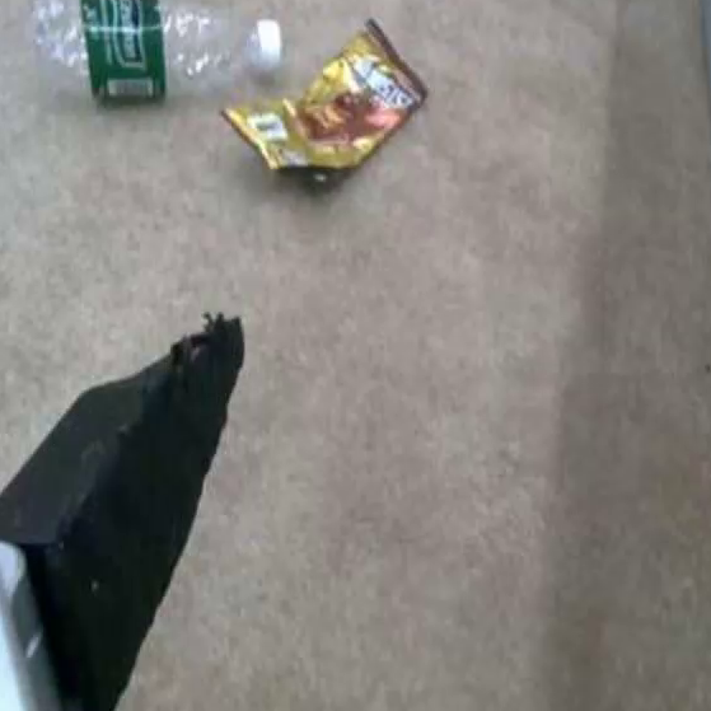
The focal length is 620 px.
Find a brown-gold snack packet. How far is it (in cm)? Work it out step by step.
Pixel: (366, 92)
Endpoints: (313, 82), (361, 161)
Size in the image = sqrt((361 - 313)**2 + (161 - 82)**2) = 92 px
True size ~ 7.7 cm
Depth = focal length * true size / size in the image = 620 * 7.7 / 92 = 51.9 cm
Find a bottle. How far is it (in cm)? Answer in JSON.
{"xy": [112, 45], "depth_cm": 45.9}
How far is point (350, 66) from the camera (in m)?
0.563
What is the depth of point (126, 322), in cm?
39.4
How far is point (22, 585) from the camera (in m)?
0.069
